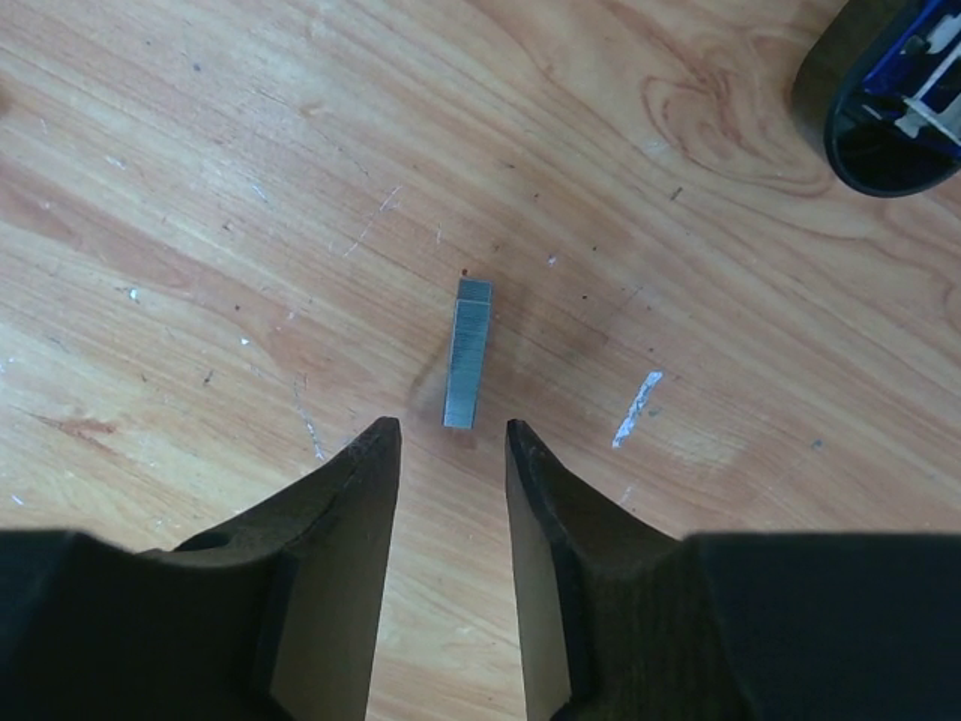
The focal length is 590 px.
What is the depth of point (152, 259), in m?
0.142
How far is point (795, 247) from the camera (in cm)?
13.1
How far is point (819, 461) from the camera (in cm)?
16.0
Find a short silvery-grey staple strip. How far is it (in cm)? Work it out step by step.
Position in the image: (467, 353)
Edge pixels: (457, 428), (477, 279)
Size in the image = √((477 − 457)² + (428 − 279)²) = 150 px
Physical size ≈ 3.7 cm
Depth = focal length × physical size ÷ size in the image = 590 × 3.7 ÷ 150 = 14.6 cm
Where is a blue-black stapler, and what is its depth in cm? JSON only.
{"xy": [897, 104], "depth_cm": 9.3}
